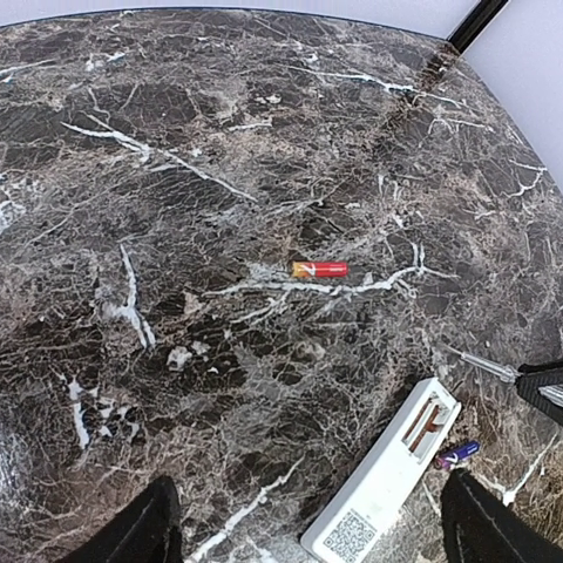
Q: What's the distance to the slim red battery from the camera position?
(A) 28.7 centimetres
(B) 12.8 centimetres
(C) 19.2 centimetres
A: A
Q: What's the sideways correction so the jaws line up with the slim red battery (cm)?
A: Right: 0.9 centimetres.
